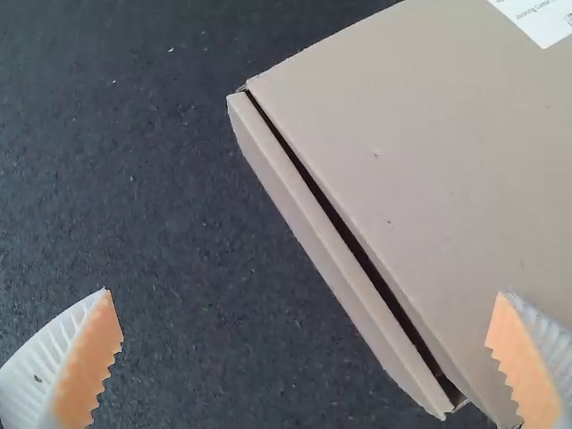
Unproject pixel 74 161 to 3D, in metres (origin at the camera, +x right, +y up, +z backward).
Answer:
(-0.121, 0.032, -0.227)

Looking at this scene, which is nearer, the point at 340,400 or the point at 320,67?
the point at 320,67

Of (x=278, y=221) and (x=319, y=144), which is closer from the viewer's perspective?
(x=319, y=144)

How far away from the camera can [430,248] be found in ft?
0.454

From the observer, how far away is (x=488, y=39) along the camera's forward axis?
151mm

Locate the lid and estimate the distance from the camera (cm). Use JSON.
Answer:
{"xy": [420, 171], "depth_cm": 14.2}

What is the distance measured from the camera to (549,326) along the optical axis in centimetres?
10.4

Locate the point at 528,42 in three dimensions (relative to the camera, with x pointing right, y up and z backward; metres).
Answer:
(0.080, 0.066, -0.152)

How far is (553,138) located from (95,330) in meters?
0.150

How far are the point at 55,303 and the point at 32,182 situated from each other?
6.5 centimetres

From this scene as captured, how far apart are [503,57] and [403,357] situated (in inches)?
4.17

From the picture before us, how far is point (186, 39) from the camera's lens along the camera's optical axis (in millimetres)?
238

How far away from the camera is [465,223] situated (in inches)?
5.50

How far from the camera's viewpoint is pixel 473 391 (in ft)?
0.434

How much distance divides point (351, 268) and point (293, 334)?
9.4 centimetres

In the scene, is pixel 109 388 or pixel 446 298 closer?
pixel 446 298

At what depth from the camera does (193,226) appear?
0.230 m

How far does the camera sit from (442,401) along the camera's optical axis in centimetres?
13.8
